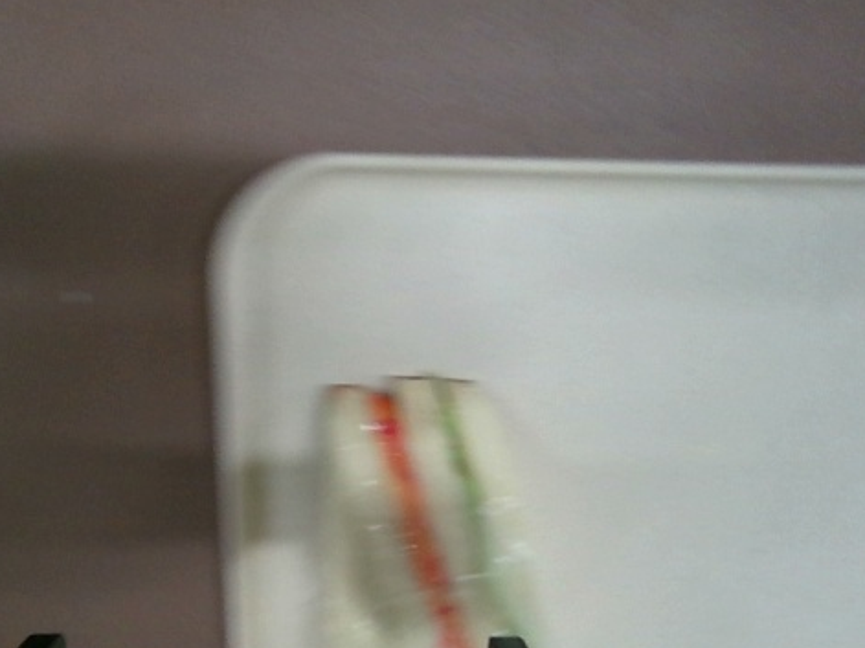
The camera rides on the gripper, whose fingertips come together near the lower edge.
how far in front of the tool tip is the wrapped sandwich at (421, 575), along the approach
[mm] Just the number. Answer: 61
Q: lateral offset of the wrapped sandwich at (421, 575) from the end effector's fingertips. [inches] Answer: right: 1.6
